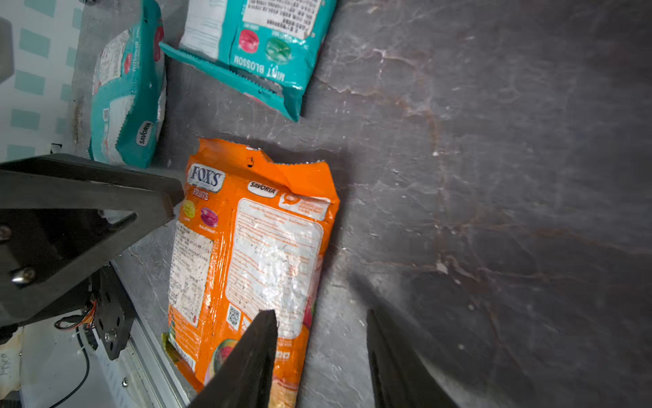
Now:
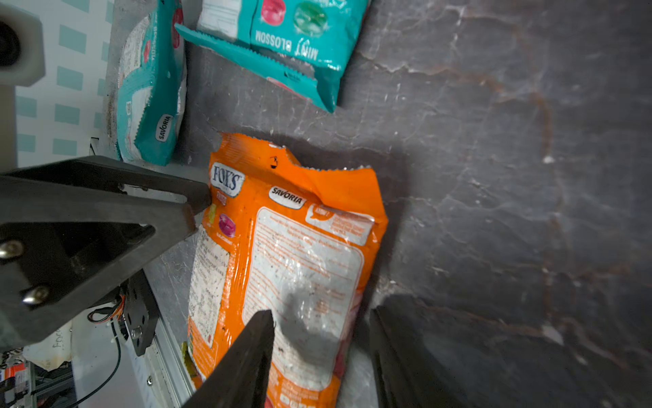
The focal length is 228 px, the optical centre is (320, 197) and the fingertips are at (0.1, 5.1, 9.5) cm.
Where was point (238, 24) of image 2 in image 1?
[218, 48]
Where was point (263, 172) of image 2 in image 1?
[241, 170]
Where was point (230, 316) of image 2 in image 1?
[215, 295]
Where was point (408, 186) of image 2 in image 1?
[353, 176]
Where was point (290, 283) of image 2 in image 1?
[267, 255]
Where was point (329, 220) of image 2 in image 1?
[297, 203]
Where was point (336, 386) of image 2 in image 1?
[305, 334]
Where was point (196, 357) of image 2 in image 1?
[179, 341]
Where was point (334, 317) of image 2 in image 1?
[302, 278]
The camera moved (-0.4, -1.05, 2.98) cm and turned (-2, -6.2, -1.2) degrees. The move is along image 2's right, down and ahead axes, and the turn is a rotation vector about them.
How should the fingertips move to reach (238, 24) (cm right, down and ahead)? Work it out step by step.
Match in image 1: (218, 48)
Lens distortion: small
With the camera's turn undone = (218, 48) rotated by (2, 6.2, 1.2) degrees = (247, 41)
Parallax in y = 41 - 24 = 17 px
Pixels from centre = 41 - 197 = -156 px
Depth = (focal length · move down - pixels from centre · move ahead) / parallax = (228 · (-1.05) - (-156) · 2.98) / 17 = (-239.4 - (-464.88)) / 17 = 225.48 / 17 = 13.3 cm
Right of the camera ≈ -4.8 cm
Down from the camera ≈ -9.4 cm
Offset = (right, down, depth) - fingertips = (-4.8, -9.4, 13.3) - (0.1, 5.1, 9.5) = (-4.9, -14.5, 3.8) cm
Between the fingers? no
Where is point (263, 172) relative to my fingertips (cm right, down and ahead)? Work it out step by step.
Match in image 1: (241, 170)
Lens distortion: small
With the camera's turn undone = (241, 170) rotated by (2, 6.2, 1.2) degrees = (268, 161)
Parallax in y = 161 - 172 = -11 px
Pixels from centre = 161 - 197 = -36 px
Depth = (focal length · move down - pixels from centre · move ahead) / parallax = (228 · (-1.05) - (-36) · 2.98) / (-11) = (-239.4 - (-107.28)) / (-11) = -132.12 / (-11) = 12.0 cm
Right of the camera = (x - centre x) · depth / focal length = (263 - 320) · 12.0 / 228 = -3.0 cm
Down from the camera = (y - centre y) · depth / focal length = (172 - 197) · 12.0 / 228 = -1.3 cm
Offset = (right, down, depth) - fingertips = (-3.0, -1.3, 12.0) - (0.1, 5.1, 9.5) = (-3.1, -6.4, 2.5) cm
Between the fingers? no
